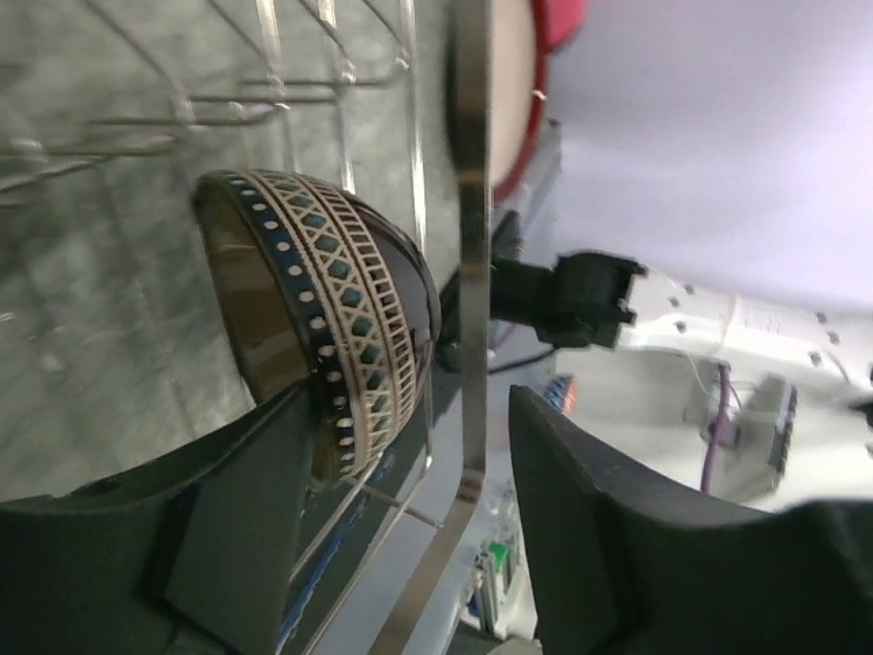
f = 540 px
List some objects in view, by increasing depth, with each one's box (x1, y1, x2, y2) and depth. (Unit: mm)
- patterned ceramic bowl: [194, 171, 441, 483], 138 mm
- metal dish rack: [0, 0, 490, 648], 184 mm
- red and white plate: [490, 0, 550, 202], 480 mm

